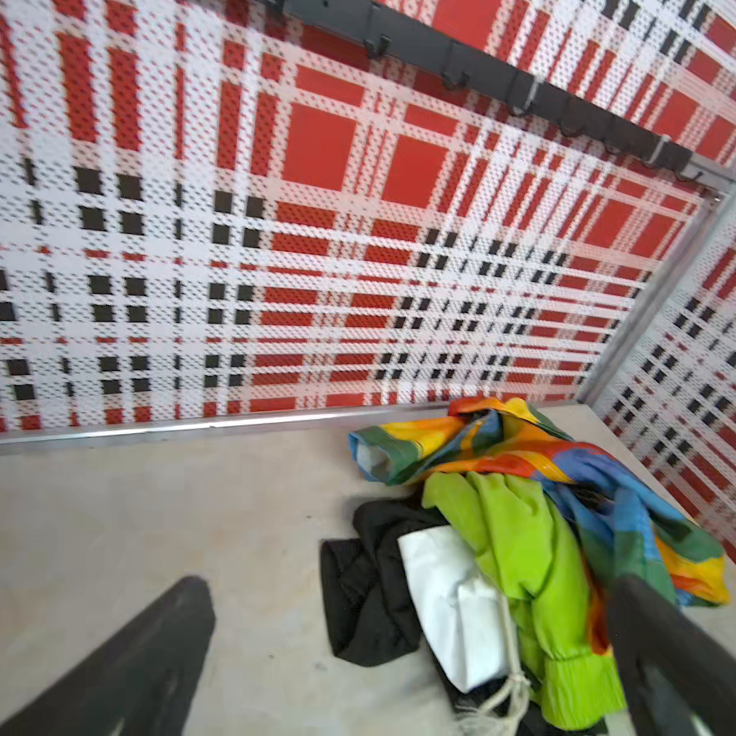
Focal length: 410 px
<question>To get the lime green cloth @ (500, 512) to the black cloth @ (373, 627), which way does it have to go in the frame: down or up?
1) up
2) down</question>
<answer>2) down</answer>
<question>Is the lime green cloth @ (500, 512) to the right of the black cloth @ (373, 627) or to the left of it, in the image?
1) left
2) right</question>
<answer>2) right</answer>
<question>Would advancing the gripper 300 mm along its pointing direction leave the fingertips short of the point level with the lime green cloth @ (500, 512)?
1) Yes
2) No</question>
<answer>2) No</answer>
